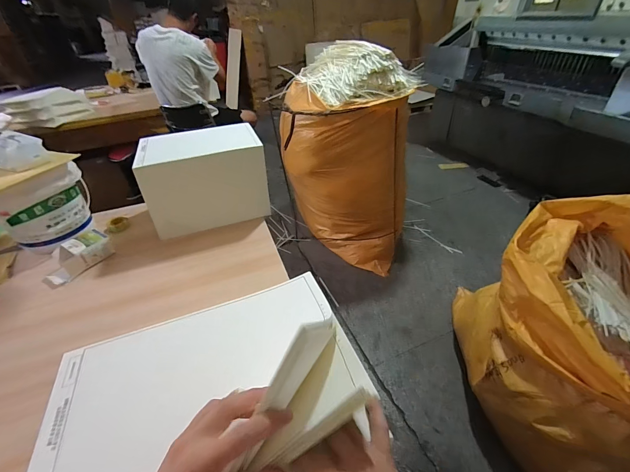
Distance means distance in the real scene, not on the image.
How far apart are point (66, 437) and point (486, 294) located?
56.20 inches

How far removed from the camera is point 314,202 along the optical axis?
5.899 feet

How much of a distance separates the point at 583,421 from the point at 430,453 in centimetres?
51.1

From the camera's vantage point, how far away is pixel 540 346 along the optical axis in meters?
0.94

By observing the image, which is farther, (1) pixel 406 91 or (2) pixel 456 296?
(2) pixel 456 296

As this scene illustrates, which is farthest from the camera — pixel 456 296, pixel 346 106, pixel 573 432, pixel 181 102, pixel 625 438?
pixel 181 102

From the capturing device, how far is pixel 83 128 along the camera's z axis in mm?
1994

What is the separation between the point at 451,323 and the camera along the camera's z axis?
1523 millimetres

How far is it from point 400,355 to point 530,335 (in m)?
0.59

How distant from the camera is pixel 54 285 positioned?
80.3cm

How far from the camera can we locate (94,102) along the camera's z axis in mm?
2120

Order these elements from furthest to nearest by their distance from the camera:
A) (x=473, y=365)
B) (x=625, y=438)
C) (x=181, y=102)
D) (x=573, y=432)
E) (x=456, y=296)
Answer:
(x=181, y=102) > (x=456, y=296) > (x=473, y=365) > (x=573, y=432) > (x=625, y=438)

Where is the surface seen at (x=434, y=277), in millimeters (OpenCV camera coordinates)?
(720, 250, 1818)

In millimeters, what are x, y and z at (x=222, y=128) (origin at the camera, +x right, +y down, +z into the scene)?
(-334, -388, 1091)

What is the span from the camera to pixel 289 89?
1730 mm

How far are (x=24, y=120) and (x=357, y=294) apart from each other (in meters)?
2.20

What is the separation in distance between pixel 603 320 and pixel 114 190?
268.2cm

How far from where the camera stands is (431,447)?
1140 millimetres

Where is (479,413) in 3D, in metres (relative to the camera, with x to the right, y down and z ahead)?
(0.661, 0.717, 1.215)

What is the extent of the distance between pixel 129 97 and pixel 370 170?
189.1 centimetres

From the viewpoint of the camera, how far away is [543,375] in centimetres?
94.9

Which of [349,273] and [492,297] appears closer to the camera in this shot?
[492,297]

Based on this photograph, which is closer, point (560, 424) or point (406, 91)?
point (560, 424)
